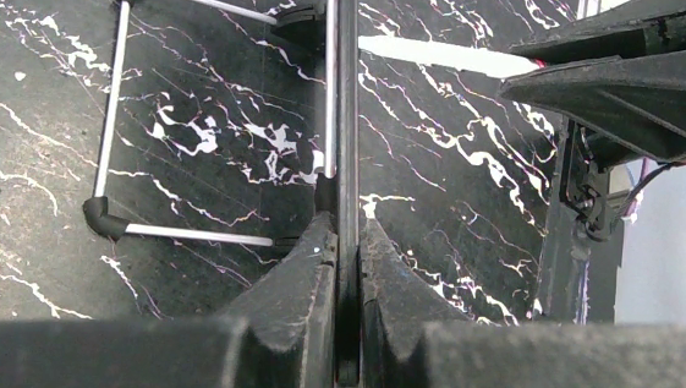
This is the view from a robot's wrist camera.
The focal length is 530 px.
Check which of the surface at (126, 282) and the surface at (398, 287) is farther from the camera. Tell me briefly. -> I'd go with the surface at (126, 282).
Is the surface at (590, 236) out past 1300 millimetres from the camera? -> No
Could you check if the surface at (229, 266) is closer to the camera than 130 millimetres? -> No
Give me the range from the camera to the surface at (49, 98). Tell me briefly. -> I'd estimate 277 millimetres.
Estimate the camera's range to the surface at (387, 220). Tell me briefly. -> 393 millimetres from the camera.
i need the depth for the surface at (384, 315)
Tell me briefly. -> Around 78 millimetres.
